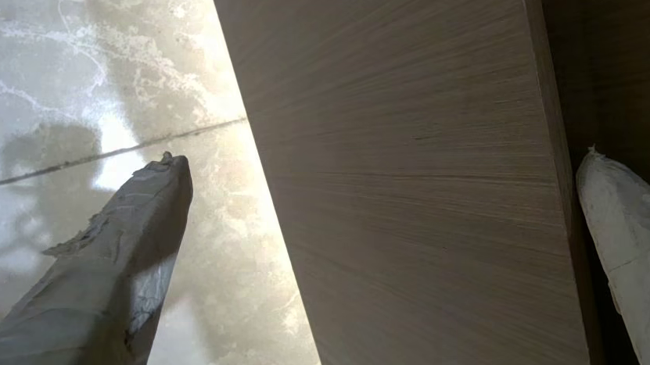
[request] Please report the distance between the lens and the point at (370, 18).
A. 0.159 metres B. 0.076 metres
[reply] A.
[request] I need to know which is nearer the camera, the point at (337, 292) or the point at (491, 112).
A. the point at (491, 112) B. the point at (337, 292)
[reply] A.
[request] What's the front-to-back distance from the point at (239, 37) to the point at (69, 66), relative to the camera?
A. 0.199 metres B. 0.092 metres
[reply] A.
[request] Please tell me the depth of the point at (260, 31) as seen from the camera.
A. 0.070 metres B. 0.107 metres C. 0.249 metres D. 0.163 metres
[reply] C.
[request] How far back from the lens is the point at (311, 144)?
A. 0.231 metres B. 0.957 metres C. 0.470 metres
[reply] A.
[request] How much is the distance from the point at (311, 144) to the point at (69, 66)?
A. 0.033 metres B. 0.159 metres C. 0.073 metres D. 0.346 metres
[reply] D.
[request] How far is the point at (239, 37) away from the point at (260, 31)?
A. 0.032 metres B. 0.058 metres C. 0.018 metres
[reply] A.
